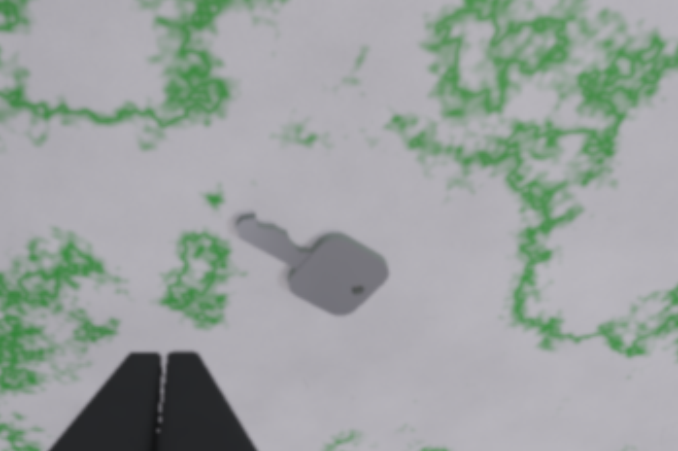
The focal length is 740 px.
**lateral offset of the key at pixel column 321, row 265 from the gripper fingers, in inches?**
right by 1.5

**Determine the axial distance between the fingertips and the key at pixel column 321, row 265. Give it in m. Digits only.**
0.090

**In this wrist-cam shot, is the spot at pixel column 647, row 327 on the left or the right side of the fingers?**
right

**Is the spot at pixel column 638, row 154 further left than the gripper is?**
No.

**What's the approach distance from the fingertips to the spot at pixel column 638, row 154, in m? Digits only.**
0.093

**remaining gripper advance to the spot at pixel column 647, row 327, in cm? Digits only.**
9.3

